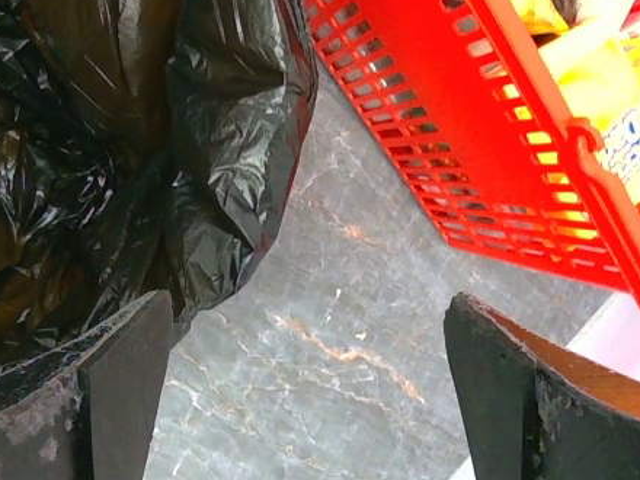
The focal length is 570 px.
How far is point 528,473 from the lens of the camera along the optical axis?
0.10 m

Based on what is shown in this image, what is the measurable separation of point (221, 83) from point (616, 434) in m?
0.21

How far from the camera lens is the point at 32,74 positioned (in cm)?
31.1

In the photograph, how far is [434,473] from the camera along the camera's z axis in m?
0.57

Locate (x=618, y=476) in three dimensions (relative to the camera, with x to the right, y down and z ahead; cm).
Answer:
(3.5, 2.8, 6.7)

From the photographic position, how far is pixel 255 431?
1.590 ft

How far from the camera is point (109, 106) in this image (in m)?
0.29

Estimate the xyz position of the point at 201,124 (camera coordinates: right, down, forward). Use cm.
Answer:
(-4.9, -4.7, 23.3)

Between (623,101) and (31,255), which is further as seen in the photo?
(623,101)

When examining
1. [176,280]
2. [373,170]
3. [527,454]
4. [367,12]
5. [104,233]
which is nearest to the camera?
[527,454]

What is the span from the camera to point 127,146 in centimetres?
32.5

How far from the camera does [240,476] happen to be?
480 millimetres

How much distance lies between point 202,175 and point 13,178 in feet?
0.63

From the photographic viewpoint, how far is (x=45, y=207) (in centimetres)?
35.5

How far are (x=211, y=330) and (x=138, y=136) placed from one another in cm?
20.9

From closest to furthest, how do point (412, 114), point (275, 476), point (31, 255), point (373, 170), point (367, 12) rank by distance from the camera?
point (31, 255)
point (367, 12)
point (412, 114)
point (275, 476)
point (373, 170)

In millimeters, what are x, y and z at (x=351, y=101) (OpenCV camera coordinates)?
(27, -122, 499)

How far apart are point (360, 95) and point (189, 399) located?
0.29 m

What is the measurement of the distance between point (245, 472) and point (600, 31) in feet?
1.43

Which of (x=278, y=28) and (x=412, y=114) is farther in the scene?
(x=412, y=114)

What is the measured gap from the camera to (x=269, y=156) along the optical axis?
0.730 feet

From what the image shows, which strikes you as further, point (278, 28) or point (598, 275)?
point (598, 275)

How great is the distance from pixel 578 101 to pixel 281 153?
266 mm
